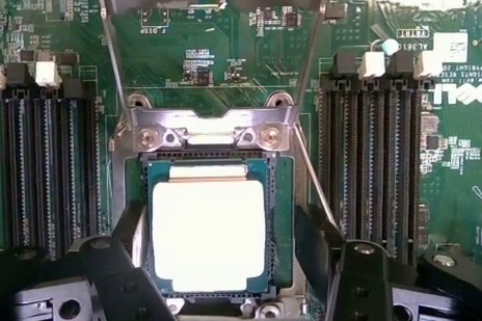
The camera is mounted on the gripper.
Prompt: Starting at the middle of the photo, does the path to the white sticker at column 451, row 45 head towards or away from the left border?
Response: Away from.

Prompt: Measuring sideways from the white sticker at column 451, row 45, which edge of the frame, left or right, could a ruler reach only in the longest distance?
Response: Left.

